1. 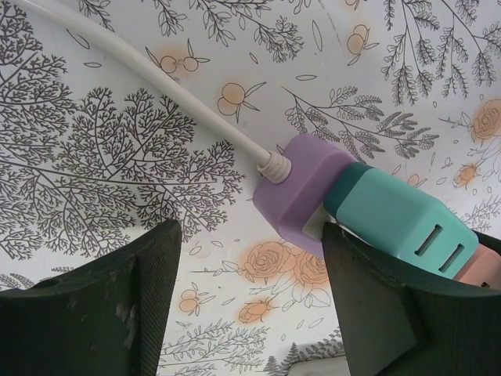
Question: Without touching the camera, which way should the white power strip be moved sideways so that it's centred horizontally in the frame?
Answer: left

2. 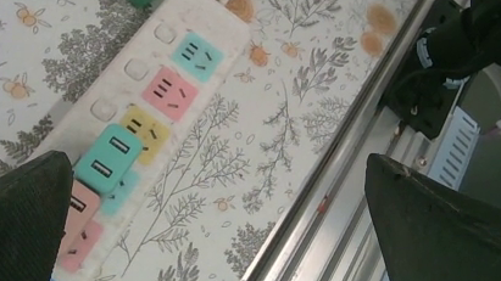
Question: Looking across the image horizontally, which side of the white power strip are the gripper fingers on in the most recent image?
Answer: right

